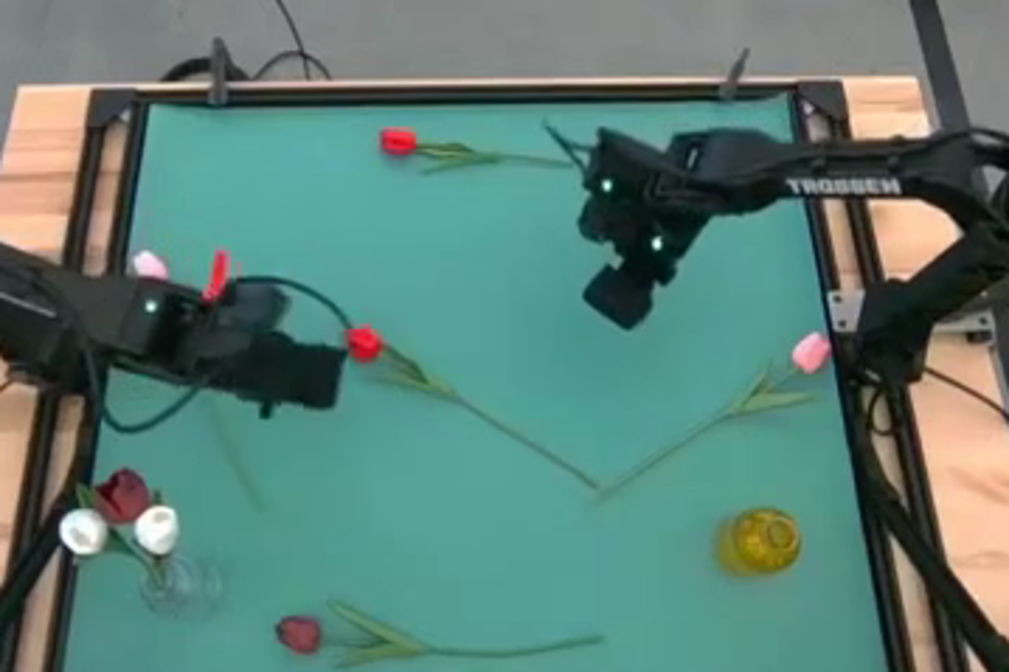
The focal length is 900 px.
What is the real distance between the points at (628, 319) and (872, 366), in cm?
28.8
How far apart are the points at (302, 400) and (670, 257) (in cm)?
39.2
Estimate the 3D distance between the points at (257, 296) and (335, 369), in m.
0.107
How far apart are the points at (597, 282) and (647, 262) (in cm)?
6.4
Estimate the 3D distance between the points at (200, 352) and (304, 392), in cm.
12.6
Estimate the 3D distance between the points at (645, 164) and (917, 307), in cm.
29.8
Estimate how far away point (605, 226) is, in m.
0.912
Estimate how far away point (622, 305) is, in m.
0.883
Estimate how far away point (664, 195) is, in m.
0.830
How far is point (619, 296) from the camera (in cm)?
88.6
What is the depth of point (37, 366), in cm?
88.3
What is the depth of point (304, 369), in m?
0.855
